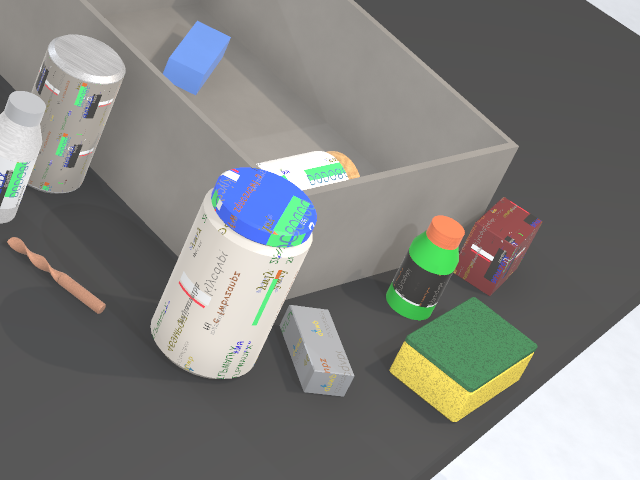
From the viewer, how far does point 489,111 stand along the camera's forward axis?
86.32 inches

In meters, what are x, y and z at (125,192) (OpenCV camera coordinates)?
(-0.165, -0.040, 1.814)

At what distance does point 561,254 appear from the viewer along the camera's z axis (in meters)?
2.02

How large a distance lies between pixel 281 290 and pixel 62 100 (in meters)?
0.26

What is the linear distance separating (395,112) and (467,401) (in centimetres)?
35.7

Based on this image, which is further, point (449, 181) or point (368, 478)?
point (449, 181)

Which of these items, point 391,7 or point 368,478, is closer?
point 368,478

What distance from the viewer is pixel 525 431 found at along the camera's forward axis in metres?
3.44

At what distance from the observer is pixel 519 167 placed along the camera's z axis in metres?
2.12

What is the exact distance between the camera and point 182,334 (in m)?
1.65

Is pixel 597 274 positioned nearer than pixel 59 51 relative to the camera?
No

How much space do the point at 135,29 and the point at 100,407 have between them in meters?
0.56

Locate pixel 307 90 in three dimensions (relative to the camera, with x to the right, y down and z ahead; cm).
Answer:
(-1.2, -14.4, 205.4)

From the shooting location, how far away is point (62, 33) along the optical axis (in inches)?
72.20

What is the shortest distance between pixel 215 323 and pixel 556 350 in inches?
15.24

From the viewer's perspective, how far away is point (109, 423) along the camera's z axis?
1.58 m

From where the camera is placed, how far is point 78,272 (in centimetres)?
171.5
